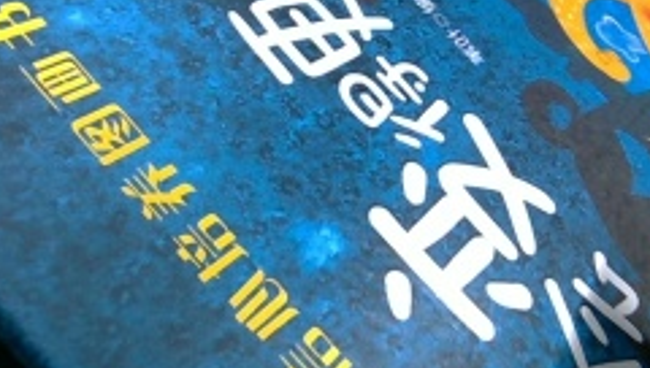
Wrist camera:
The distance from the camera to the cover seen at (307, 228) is 7.7 centimetres.
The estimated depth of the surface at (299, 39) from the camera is 9.5 centimetres.
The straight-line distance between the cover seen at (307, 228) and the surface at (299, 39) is 3.4 centimetres.
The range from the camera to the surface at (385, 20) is 10.7 centimetres.
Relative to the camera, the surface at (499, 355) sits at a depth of 7.8 centimetres.
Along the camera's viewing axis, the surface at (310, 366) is 6.7 centimetres out.
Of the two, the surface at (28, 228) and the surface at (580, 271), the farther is the surface at (580, 271).
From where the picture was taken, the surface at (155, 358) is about 6.2 centimetres away.
